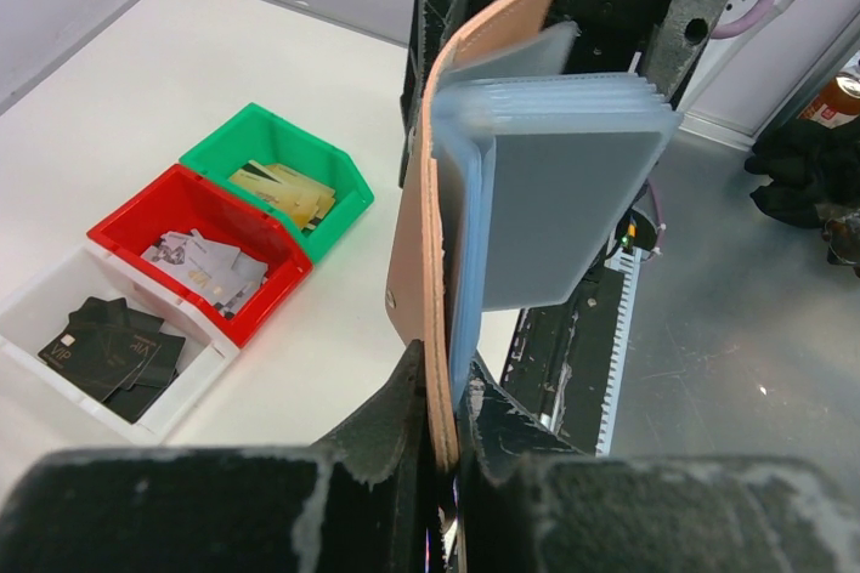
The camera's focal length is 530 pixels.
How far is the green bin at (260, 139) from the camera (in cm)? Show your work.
Actual size ~ 18.4 cm
Edges: (221, 126), (351, 224)
Size in the image = sqrt((351 - 221)**2 + (224 - 126)**2) = 163 px
Distance = focal length * actual size / size in the image = 530 * 18.4 / 163 = 59.8 cm
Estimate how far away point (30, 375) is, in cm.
50.7
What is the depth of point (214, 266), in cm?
57.4
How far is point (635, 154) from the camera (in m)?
0.134
